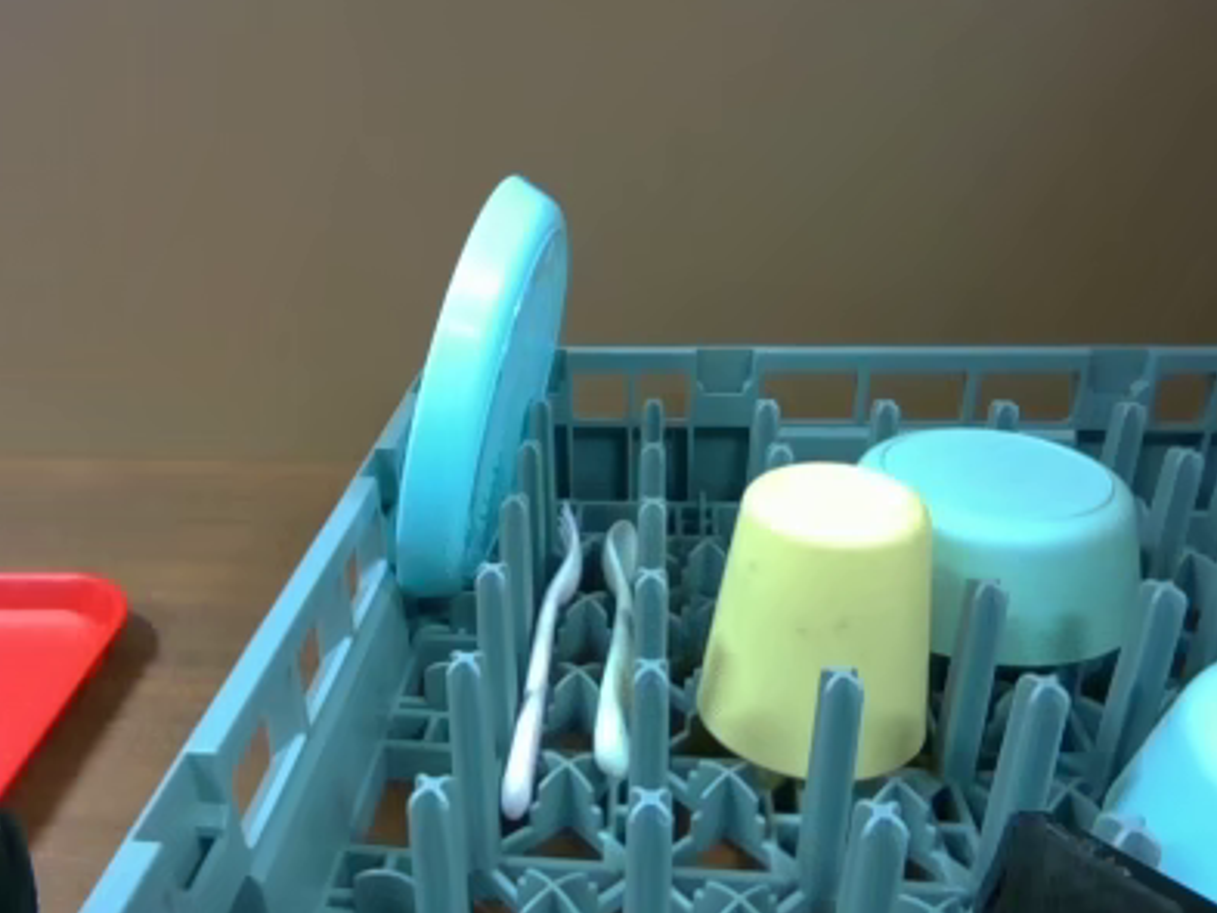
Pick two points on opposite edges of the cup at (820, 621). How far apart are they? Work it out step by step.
Actual size ≈ 6.6 cm
Edge pixels: (713, 618), (926, 625)
Size in pixels = √((926 − 713)² + (625 − 618)²) = 213 px
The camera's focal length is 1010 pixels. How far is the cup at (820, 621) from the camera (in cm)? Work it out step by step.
Distance = focal length × actual size ÷ size in pixels = 1010 × 6.6 ÷ 213 = 31.3 cm
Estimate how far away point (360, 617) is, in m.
0.36
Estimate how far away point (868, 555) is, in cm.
29.3
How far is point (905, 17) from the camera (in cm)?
51.2
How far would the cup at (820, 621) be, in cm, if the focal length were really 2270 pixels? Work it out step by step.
Distance = focal length × actual size ÷ size in pixels = 2270 × 6.6 ÷ 213 = 70.3 cm
